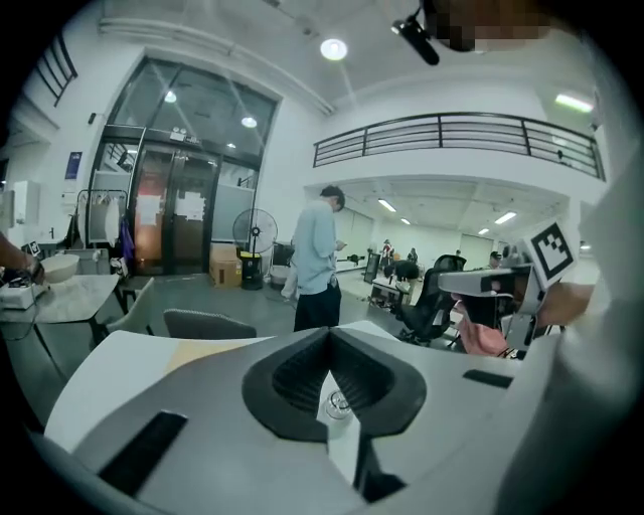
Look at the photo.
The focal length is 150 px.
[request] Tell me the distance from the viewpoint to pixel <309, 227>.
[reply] Its depth is about 1.01m.
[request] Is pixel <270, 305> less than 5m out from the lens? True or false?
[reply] true
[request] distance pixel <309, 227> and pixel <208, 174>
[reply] 2.87m or so.
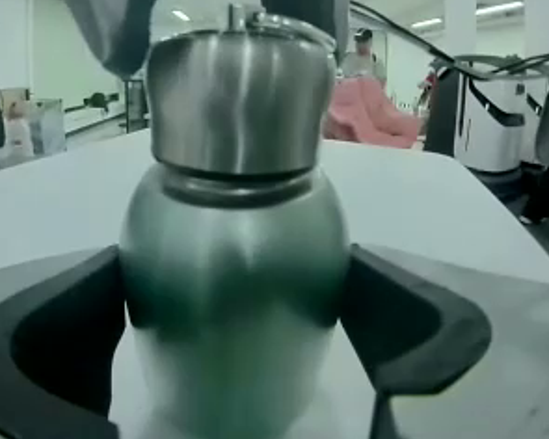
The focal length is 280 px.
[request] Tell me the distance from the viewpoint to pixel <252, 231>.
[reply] Its depth is about 0.08m.
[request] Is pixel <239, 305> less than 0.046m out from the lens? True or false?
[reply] false
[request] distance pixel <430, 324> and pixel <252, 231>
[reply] 0.05m or so.
